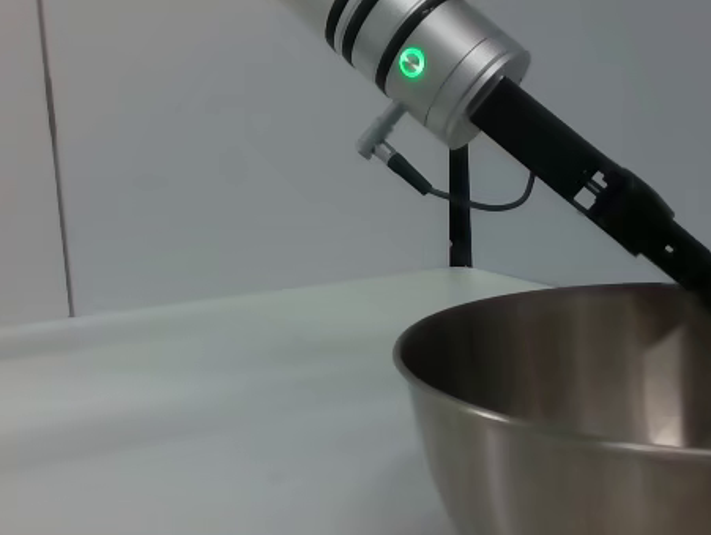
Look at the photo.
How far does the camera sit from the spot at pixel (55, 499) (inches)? approximately 17.2 inches
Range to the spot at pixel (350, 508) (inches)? approximately 16.5 inches
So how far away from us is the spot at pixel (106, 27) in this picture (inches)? approximately 32.0 inches
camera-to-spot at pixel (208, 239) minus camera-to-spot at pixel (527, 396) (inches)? approximately 18.6 inches
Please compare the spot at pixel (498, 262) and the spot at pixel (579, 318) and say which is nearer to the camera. the spot at pixel (579, 318)
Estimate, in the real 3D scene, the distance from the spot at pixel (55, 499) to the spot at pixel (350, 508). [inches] approximately 5.4 inches
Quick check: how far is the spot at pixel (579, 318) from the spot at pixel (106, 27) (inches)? approximately 21.3 inches
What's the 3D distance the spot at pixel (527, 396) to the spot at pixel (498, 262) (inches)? approximately 22.6 inches
